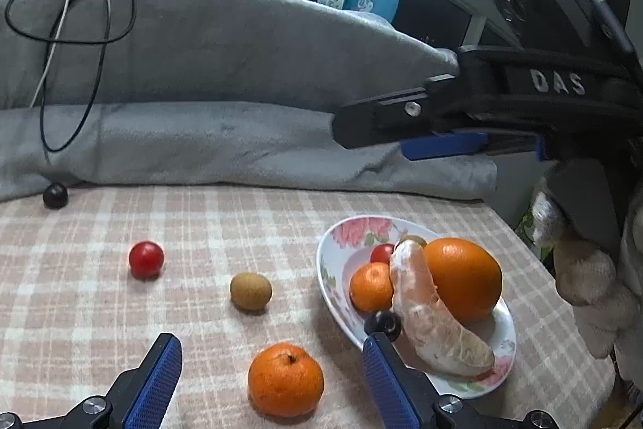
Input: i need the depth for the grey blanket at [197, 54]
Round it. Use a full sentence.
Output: The picture puts the grey blanket at a depth of 28 cm.
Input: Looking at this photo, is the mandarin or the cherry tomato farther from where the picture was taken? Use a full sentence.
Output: Looking at the mandarin and the cherry tomato, the one further back is the cherry tomato.
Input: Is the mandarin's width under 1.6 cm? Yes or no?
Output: No
